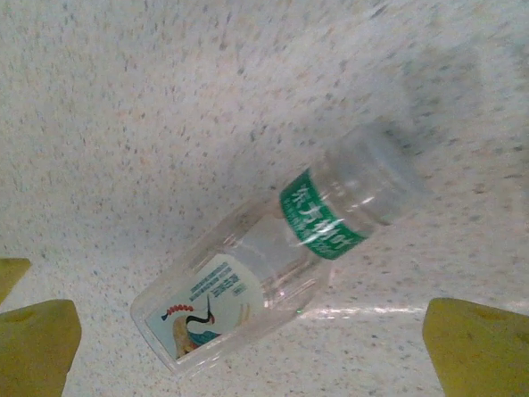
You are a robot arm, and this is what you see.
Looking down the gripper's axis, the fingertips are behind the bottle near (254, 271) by 0.050 meters.
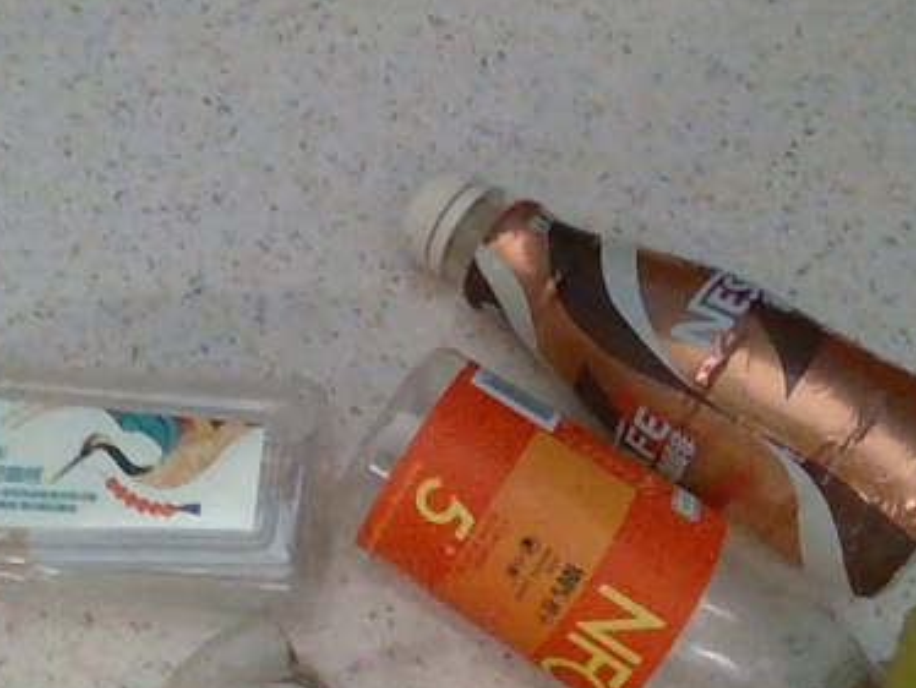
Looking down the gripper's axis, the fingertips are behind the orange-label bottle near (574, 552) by 0.105 meters.
